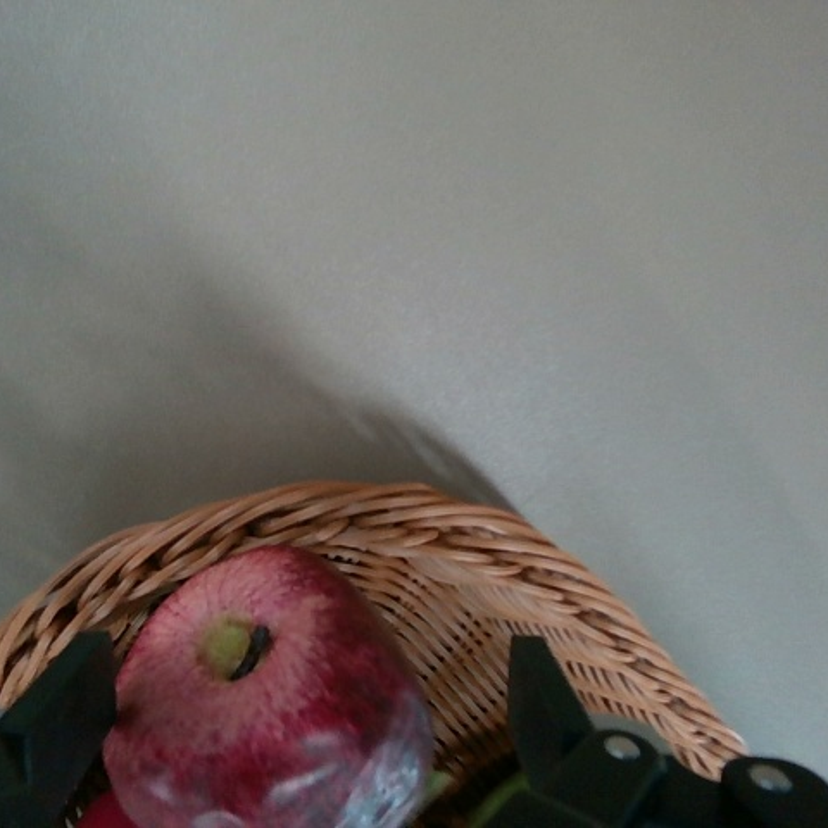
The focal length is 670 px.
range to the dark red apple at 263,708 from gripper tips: 0.9 inches
